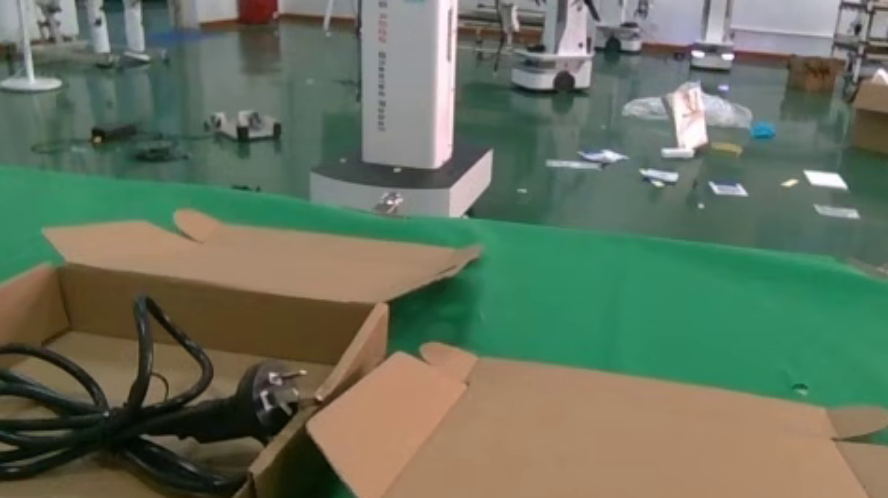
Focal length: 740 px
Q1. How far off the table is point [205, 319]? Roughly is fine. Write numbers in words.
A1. two centimetres

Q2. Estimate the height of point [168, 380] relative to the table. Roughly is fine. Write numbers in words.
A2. zero centimetres

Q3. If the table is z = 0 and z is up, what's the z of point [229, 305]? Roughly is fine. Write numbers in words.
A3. three centimetres

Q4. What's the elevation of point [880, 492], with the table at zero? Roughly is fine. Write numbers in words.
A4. two centimetres

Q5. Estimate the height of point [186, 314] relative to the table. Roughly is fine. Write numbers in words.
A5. two centimetres

